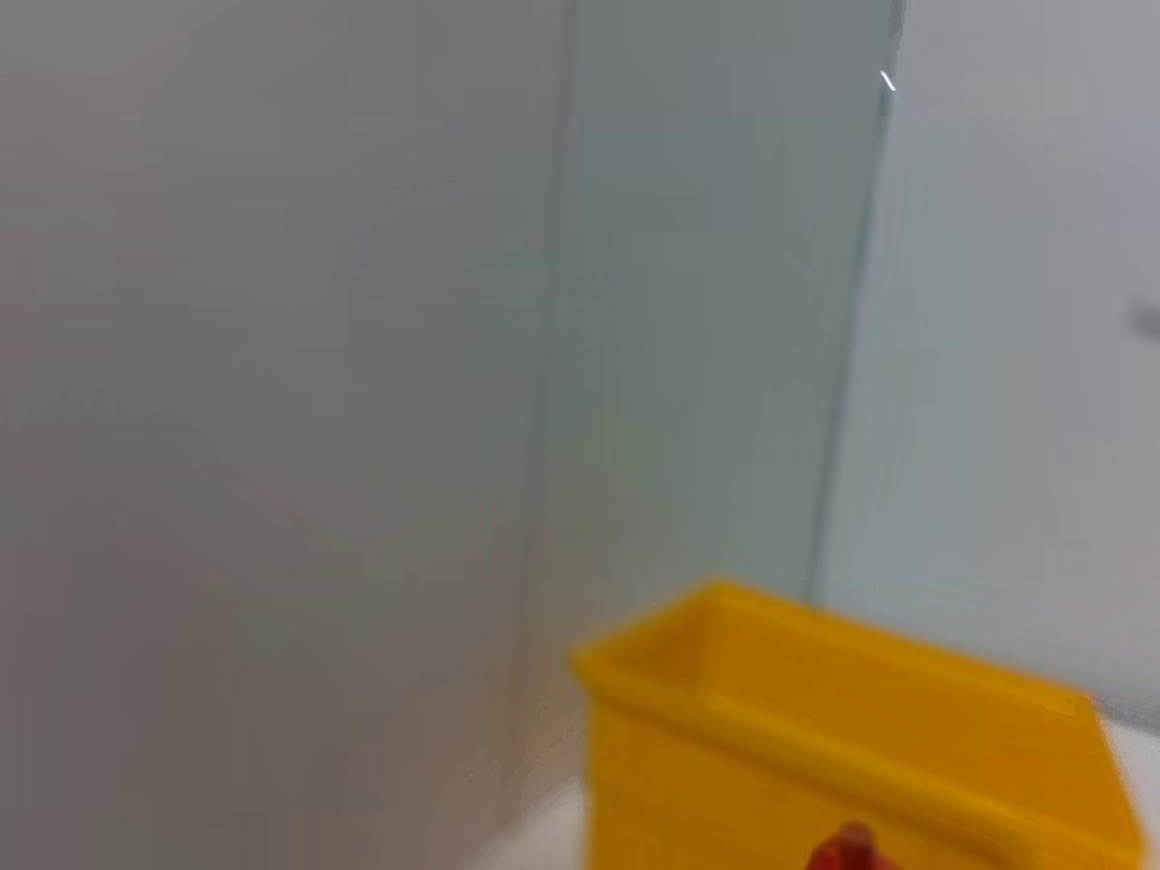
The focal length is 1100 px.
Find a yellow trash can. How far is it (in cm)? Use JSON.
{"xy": [852, 724], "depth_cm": 53.7}
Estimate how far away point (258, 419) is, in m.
0.362
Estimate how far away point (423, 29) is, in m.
0.389
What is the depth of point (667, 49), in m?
0.526
